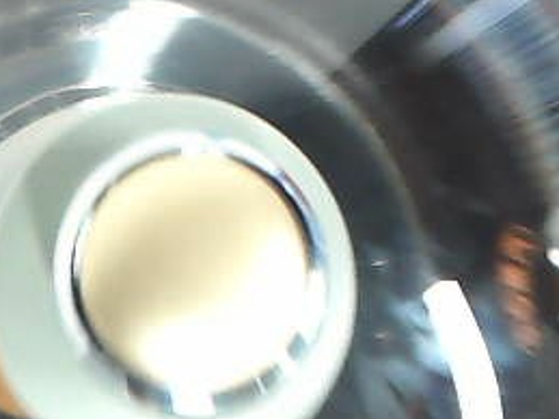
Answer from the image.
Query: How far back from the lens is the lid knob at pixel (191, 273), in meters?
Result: About 0.162 meters.
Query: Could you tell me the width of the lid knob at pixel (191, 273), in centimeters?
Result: About 3.9 centimeters.
